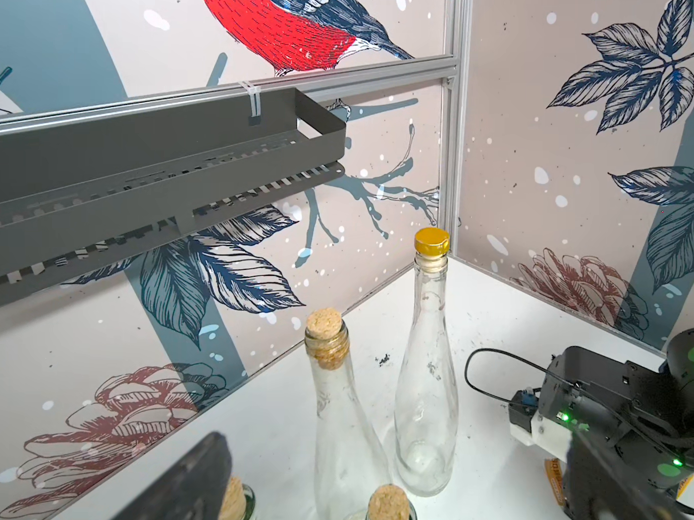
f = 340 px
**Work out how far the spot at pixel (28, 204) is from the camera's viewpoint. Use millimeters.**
357mm.

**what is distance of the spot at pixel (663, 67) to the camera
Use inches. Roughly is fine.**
16in.

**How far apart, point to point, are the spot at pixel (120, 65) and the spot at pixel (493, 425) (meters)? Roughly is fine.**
0.64m.

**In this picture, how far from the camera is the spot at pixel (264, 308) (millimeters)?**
637mm.

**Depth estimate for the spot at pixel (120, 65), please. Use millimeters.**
407mm.

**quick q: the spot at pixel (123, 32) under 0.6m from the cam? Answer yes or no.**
Yes.

